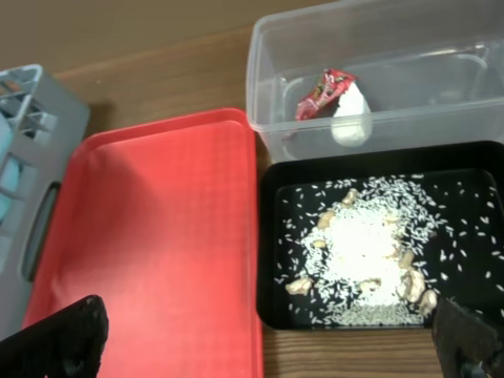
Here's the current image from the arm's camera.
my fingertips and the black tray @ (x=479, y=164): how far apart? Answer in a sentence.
The black tray @ (x=479, y=164) is located 37.6 cm from the end effector's fingertips.
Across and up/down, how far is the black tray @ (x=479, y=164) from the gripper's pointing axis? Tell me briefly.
Go 23.4 cm right and 6.2 cm down.
